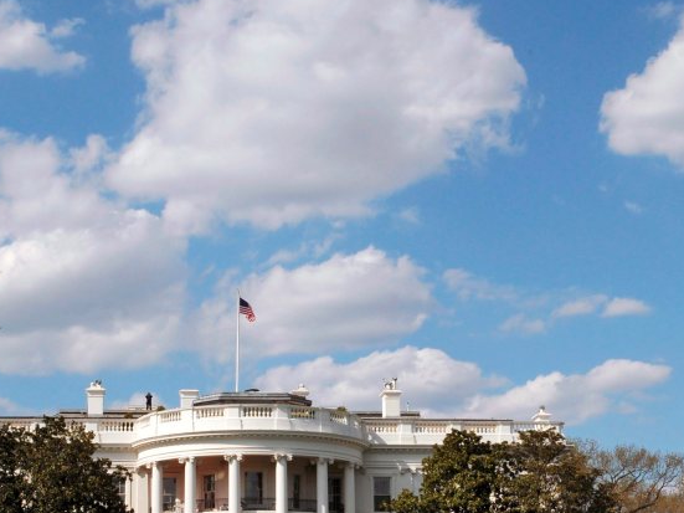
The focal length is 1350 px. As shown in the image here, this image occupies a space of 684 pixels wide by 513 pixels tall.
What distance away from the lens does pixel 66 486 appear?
5377 centimetres

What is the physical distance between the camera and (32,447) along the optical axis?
53.9m

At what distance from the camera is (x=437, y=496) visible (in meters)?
57.2

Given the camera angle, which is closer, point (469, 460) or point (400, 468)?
point (469, 460)

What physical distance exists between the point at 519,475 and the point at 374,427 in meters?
15.7

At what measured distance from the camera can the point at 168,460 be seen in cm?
6676

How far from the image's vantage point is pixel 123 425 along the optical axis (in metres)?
71.3

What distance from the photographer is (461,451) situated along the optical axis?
191 feet

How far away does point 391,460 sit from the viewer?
73051mm

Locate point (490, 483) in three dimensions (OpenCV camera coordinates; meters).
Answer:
(6.32, 9.67, 57.61)

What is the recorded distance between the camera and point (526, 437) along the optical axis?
58766 millimetres

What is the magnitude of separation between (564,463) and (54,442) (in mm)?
21451

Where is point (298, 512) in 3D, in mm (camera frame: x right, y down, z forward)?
(-2165, 12836, 67259)

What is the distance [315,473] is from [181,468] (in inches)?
276

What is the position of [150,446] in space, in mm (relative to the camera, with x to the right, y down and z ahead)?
(-9685, 9635, 67645)

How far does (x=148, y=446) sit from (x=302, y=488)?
841cm

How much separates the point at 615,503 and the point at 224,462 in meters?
19.8

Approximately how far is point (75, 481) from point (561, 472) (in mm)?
20374

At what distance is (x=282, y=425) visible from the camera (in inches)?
2597
